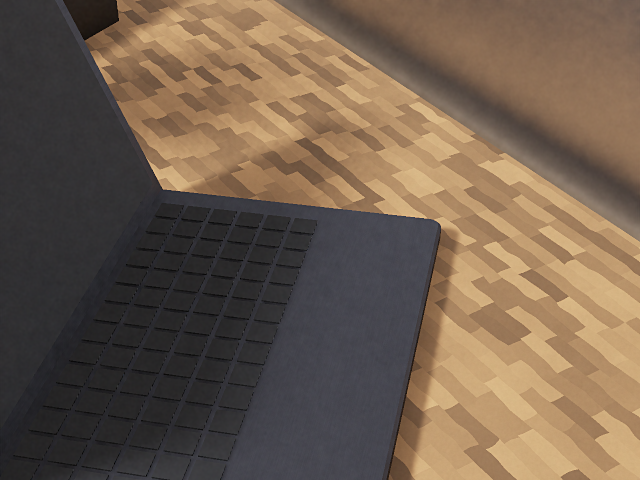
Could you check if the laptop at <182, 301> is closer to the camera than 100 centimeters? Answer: yes
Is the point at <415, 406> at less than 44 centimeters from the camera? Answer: no
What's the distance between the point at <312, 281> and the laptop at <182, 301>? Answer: Roughly 8.3 centimeters.
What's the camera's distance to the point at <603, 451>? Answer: Close to 60.5 centimeters.
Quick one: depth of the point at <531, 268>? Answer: Close to 73.9 centimeters.
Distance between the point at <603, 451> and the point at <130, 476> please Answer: That's roughly 25.1 centimeters.
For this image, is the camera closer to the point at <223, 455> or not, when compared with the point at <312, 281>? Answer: yes
